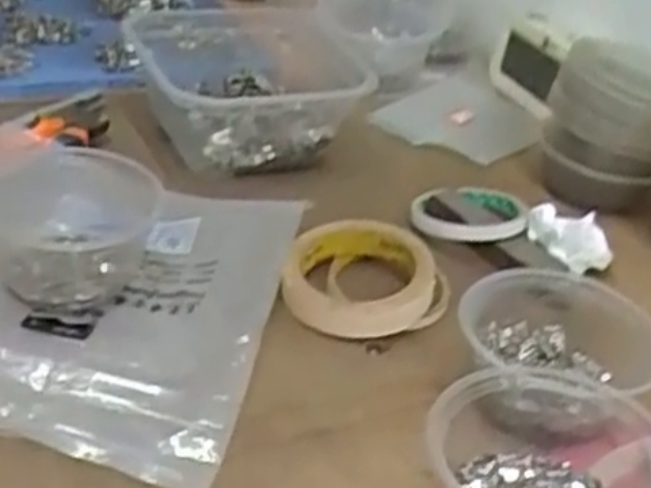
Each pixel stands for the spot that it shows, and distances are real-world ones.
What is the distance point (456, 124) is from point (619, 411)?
393mm

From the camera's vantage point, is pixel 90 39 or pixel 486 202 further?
pixel 90 39

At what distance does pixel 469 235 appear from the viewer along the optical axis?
680 millimetres

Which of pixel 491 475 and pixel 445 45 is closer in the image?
pixel 491 475

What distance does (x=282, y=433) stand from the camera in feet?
1.761

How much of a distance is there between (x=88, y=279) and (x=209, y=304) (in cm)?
7.5

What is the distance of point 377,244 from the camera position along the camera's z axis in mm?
662

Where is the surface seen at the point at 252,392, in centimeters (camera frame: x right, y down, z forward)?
(-4.1, 8.3, 55.1)

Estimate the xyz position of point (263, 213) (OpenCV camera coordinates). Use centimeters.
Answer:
(-4.2, -2.1, 67.9)

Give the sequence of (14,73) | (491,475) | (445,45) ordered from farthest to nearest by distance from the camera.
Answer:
(445,45)
(14,73)
(491,475)

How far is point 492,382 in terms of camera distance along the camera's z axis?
49.6 centimetres

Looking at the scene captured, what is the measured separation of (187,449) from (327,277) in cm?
18.8

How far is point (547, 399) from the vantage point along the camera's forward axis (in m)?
0.539

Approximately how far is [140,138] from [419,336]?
0.322 metres

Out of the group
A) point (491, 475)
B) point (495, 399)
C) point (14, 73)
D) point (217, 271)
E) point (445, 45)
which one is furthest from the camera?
point (445, 45)

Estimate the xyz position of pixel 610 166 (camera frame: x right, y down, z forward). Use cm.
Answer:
(22.2, -6.1, 76.1)

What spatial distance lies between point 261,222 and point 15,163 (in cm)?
16.6

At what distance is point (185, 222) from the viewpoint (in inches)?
26.64

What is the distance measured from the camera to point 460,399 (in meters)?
0.485

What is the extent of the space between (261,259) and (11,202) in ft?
0.560

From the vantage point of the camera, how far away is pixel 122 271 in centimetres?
61.8

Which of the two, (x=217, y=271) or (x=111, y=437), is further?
(x=217, y=271)

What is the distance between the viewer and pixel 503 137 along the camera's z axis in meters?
0.888
